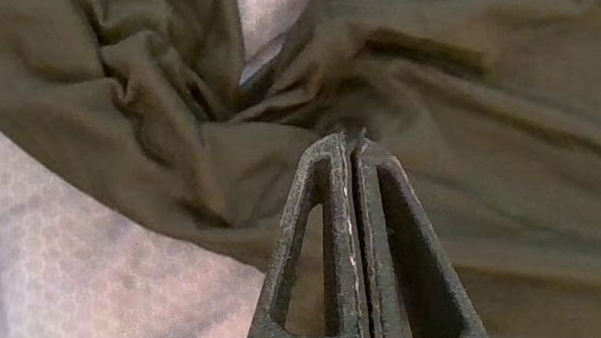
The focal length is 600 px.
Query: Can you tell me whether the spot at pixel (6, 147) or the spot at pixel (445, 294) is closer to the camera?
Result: spot at pixel (445, 294)
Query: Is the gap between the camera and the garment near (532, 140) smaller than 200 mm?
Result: No
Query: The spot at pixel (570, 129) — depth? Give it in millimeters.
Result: 281
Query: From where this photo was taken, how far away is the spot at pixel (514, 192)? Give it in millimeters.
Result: 283
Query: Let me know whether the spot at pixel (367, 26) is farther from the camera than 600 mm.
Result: No
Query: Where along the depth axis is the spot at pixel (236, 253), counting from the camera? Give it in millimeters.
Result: 252
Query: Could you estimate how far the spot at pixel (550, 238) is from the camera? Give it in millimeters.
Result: 283
